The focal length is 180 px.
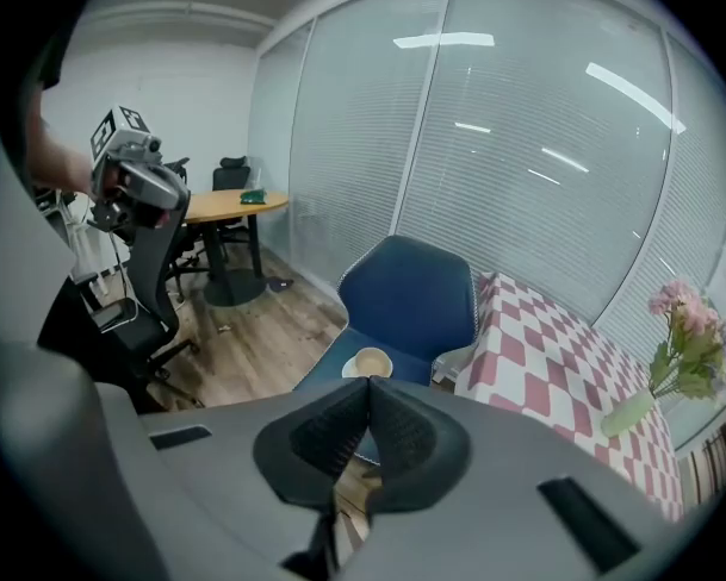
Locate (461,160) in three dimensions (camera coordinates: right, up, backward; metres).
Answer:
(0.433, 0.580, -0.634)

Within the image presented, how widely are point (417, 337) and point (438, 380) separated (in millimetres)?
682

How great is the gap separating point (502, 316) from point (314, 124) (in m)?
1.598

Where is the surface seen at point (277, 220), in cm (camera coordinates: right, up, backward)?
(-91.2, 73.5, -175.9)

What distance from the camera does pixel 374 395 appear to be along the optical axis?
0.099 meters

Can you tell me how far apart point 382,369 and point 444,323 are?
0.262 m

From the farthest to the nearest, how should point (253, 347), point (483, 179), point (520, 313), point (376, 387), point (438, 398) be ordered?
1. point (253, 347)
2. point (483, 179)
3. point (520, 313)
4. point (376, 387)
5. point (438, 398)

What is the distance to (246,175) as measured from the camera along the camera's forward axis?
1.772m

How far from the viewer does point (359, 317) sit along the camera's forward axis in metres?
0.692

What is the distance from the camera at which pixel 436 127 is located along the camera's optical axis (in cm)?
63.2

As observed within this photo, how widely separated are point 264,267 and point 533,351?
2116 mm

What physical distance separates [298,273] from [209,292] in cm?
86.6

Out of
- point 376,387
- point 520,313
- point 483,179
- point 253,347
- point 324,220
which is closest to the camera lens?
point 376,387

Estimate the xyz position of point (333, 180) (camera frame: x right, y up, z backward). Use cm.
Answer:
(-20.8, 75.2, -112.0)

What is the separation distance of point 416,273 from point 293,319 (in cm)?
107.2

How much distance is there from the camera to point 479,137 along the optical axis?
0.546 metres

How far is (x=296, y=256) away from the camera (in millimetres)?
1764

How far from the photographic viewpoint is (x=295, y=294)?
5.132 ft

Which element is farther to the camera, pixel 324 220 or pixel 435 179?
pixel 324 220

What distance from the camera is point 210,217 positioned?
2.366 ft

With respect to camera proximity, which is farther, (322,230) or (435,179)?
(322,230)

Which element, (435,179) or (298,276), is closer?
(435,179)

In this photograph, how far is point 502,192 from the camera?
0.585 meters
